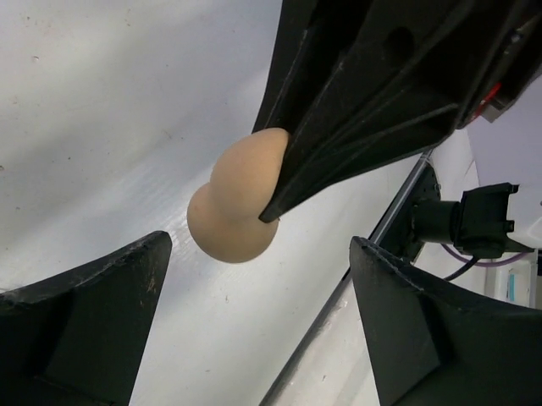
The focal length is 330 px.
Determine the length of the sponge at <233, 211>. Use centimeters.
4.7 cm

